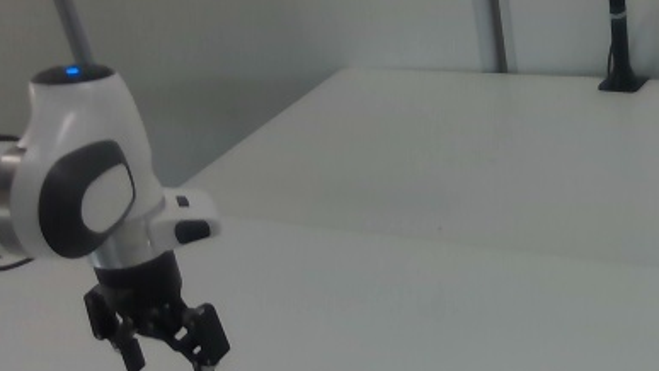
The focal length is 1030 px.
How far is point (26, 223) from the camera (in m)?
0.83
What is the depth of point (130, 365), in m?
1.10
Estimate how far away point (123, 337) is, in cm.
106.3
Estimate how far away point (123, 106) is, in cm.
90.5
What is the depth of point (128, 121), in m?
0.91
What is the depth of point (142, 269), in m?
0.98
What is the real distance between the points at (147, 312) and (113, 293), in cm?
4.8
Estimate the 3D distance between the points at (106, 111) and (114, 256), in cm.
14.1
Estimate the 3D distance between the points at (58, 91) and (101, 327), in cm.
29.5
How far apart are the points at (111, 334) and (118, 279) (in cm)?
12.6
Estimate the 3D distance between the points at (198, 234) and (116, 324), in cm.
18.0
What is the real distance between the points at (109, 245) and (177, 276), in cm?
9.0
